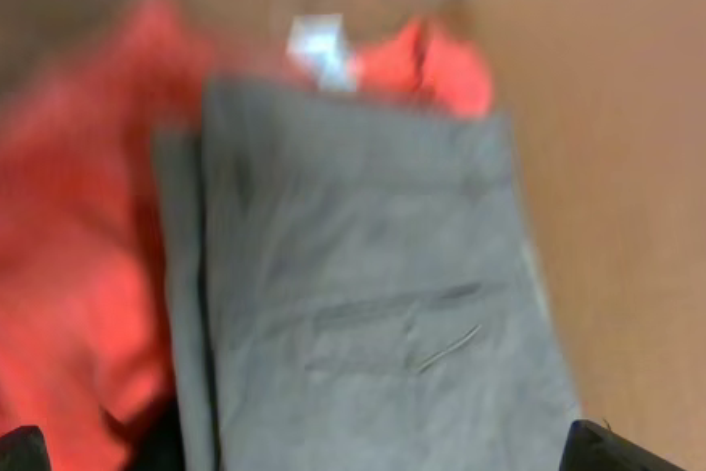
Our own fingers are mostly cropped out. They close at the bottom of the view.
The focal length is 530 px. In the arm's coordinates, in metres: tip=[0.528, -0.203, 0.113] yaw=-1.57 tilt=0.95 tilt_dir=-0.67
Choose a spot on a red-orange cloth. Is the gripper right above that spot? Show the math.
Red-orange cloth: pixel (0, 312)
Spot straight below the gripper: (88, 444)
Offset right in the image ≈ -0.033 m
Offset up in the image ≈ 0.039 m
Image right, in the arm's axes = (cos(yaw), sin(yaw)) = (cos(-1.57), sin(-1.57)) = (0.001, -1.000)
Image up, in the arm's axes = (-sin(yaw), cos(yaw)) = (1.000, 0.001)
Move = offset right × image right + offset up × image up = -0.033 × (0.001, -1.000) + 0.039 × (1.000, 0.001) = (0.039, 0.033) m
Goal = tip + move = (0.528, -0.203) + (0.039, 0.033) = (0.567, -0.170) m
Length of the move = √(0.039² + 0.033²) = 0.051 m
Lined up (within 0.02 m)? 0.051 ≥ 0.02, so no
